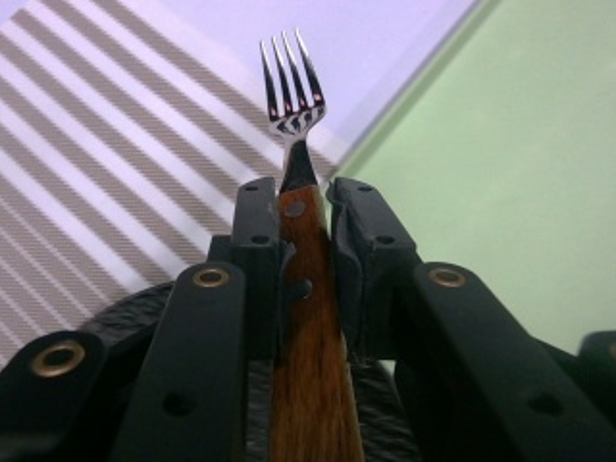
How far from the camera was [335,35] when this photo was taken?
276 mm

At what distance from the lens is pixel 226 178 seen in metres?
0.25

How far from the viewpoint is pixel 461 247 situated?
244 millimetres

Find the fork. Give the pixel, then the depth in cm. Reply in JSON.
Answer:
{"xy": [297, 124], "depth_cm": 15.7}

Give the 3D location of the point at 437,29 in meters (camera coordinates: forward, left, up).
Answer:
(0.279, -0.084, 0.132)

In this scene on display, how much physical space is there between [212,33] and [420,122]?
0.15 meters

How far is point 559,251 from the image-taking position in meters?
0.25

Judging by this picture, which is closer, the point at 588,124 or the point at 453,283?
the point at 453,283

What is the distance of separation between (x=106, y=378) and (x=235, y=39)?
0.26 meters

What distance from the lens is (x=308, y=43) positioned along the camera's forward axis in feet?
0.90

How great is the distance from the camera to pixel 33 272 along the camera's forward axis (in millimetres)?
237

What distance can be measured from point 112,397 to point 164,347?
0.50 inches

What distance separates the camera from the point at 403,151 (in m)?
0.26

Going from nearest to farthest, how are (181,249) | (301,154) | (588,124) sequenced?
1. (301,154)
2. (181,249)
3. (588,124)

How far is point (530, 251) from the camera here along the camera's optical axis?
9.66 inches

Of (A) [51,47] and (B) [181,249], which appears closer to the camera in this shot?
(B) [181,249]

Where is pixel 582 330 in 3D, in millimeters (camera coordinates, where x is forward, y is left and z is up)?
(237, -148, -54)

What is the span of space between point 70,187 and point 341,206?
0.21 m
